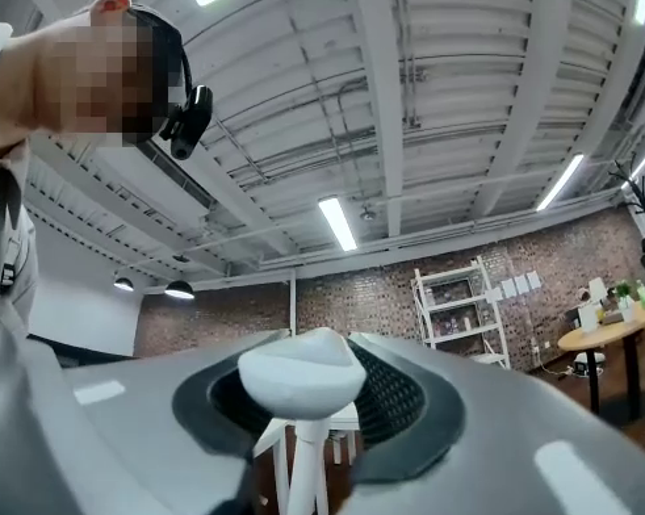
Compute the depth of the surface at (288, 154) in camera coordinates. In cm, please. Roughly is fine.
199
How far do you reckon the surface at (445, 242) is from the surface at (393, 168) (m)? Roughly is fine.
2.22
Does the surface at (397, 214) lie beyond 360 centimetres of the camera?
No.
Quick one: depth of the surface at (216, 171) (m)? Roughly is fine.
1.94
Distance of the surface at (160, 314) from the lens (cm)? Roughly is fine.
488
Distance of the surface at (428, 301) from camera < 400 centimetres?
Yes.
